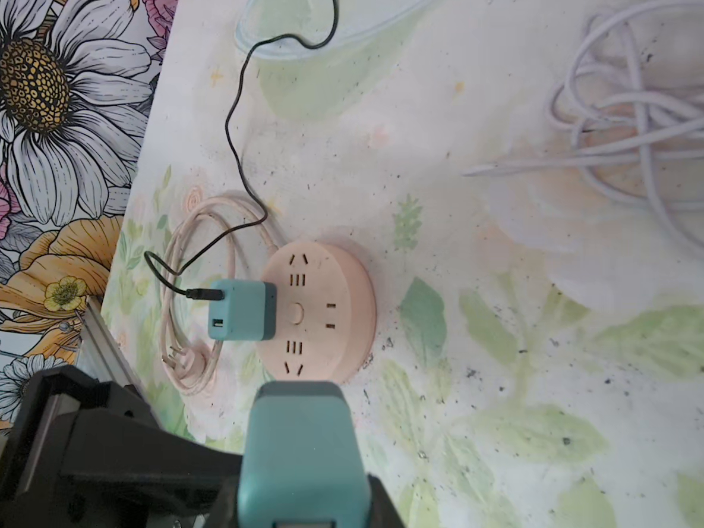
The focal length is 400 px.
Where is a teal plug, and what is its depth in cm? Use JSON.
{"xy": [240, 316], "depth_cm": 27.9}
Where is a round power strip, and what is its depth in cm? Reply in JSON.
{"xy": [320, 346], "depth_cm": 27.2}
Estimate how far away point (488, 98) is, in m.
0.236
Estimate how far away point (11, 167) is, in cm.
53.0
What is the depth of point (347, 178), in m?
0.306
